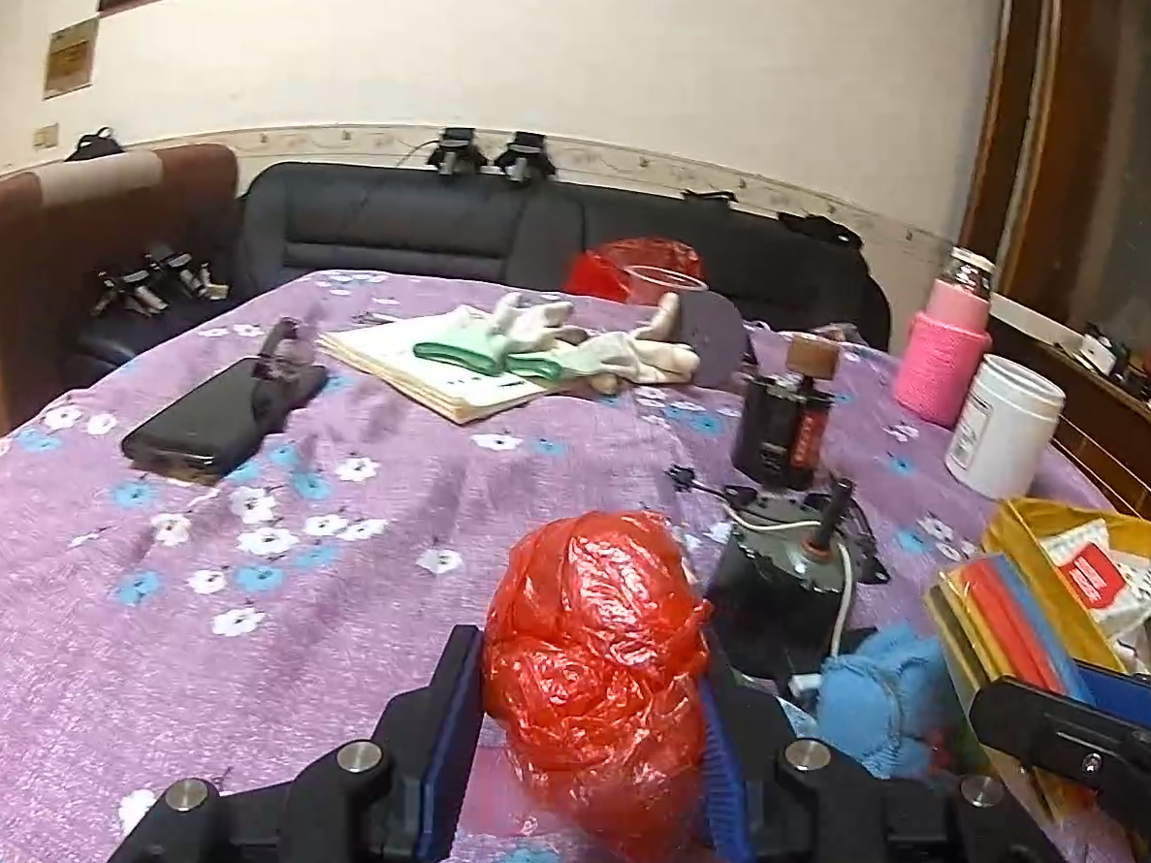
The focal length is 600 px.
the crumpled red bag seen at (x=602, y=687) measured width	38 millimeters.
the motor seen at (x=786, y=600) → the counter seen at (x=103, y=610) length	272 millimeters.
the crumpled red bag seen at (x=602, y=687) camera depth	96 millimeters.
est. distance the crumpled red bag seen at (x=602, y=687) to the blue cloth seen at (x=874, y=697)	125 millimeters.
